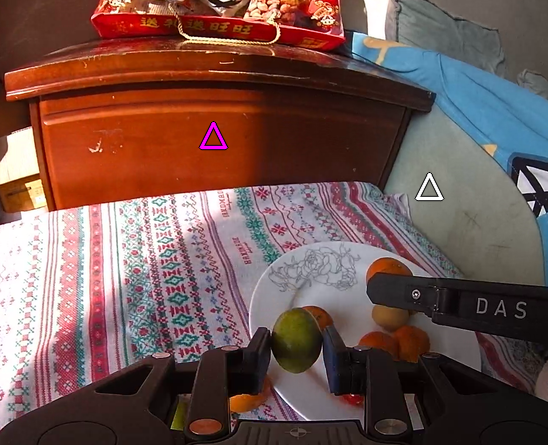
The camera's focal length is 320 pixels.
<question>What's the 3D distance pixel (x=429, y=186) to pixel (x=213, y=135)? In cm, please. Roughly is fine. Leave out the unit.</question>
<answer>28</answer>
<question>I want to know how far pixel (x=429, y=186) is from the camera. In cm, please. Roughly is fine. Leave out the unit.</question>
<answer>38</answer>
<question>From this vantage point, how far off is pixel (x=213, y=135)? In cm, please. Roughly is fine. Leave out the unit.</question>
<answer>32</answer>
